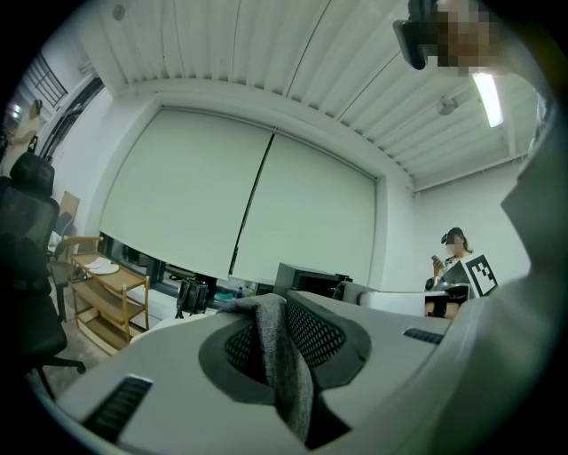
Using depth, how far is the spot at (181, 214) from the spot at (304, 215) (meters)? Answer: 1.250 m.
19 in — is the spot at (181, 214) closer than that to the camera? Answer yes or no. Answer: No.
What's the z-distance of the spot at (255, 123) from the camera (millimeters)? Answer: 1406 mm.
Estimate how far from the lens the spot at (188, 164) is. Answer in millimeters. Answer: 1160 mm.
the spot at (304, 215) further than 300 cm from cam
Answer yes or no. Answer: No.
